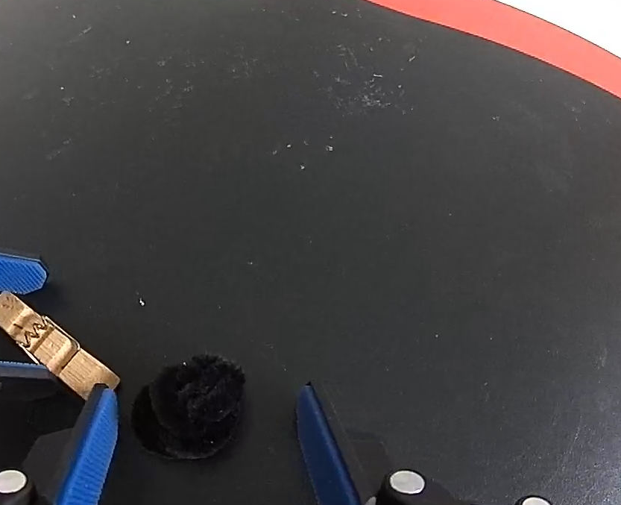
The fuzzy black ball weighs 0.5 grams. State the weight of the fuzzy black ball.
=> The fuzzy black ball weighs 0.5 grams.
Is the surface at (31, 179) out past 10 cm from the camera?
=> yes
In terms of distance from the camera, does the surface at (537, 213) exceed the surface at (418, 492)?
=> yes
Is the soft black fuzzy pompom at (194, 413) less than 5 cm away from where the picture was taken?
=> no
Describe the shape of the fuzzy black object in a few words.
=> Roughly round, like a ball
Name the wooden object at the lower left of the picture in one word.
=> Clothespin
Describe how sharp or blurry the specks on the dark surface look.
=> The specks are fairly sharp and easy to make out against the dark surface.
